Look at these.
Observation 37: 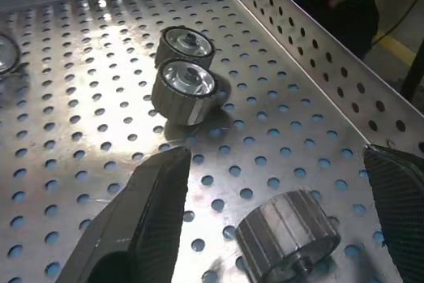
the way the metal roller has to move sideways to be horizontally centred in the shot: left.
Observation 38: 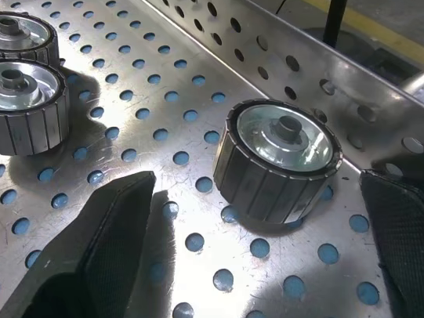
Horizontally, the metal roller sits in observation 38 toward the right.
